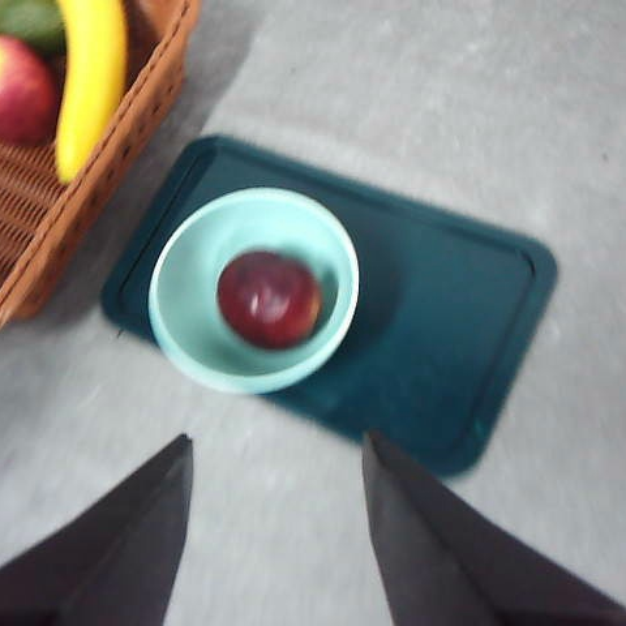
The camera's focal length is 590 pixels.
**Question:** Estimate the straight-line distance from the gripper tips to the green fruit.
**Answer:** 42.0 cm

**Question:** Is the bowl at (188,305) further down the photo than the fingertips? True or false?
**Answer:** false

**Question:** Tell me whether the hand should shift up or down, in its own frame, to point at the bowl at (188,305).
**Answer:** down

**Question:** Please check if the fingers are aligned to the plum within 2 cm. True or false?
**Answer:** false

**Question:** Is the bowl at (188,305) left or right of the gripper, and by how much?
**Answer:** left: 5.4 cm

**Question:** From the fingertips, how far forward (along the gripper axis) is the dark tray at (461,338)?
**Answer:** 22.1 cm

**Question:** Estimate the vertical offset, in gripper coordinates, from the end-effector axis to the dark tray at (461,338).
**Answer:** down: 7.2 cm

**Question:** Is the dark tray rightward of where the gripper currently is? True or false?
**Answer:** true

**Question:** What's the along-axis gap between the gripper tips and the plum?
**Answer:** 20.3 cm

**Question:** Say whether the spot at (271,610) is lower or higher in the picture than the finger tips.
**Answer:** lower

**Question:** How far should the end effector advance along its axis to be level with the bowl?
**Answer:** 23.6 cm

